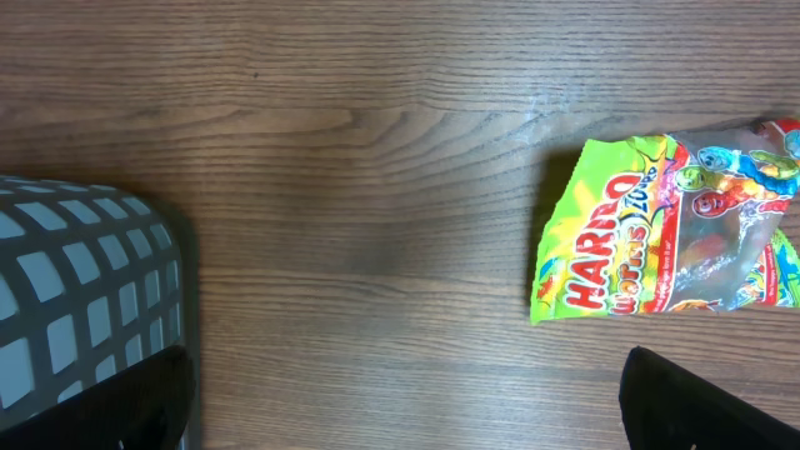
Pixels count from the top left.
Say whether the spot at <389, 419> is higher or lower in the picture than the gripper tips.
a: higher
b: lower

b

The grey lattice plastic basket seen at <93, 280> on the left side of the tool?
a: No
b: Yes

b

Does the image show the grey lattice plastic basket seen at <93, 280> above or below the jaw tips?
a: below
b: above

b

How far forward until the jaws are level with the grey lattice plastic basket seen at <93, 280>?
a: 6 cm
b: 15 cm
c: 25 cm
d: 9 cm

d

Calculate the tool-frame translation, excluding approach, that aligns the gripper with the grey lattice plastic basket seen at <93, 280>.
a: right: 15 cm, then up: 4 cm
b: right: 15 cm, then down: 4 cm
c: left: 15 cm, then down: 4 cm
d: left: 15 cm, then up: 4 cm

c

